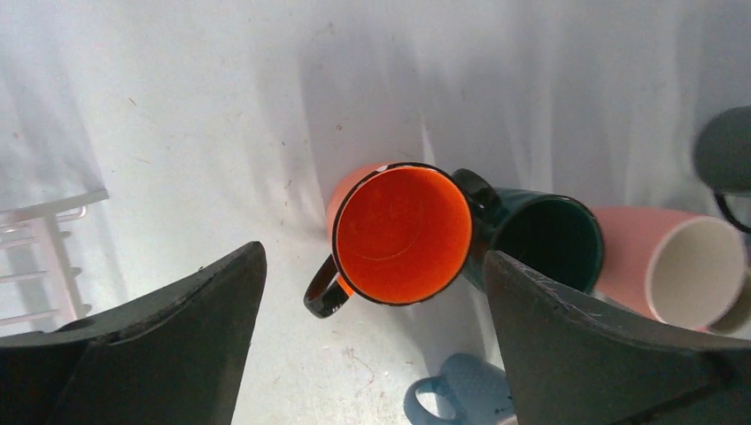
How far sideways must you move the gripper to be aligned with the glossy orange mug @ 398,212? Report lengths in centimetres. right 1.9
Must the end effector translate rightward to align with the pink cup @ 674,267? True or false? true
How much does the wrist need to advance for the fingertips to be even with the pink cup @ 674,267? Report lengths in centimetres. 6.2
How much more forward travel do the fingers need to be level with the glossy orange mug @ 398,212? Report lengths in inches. 4.6
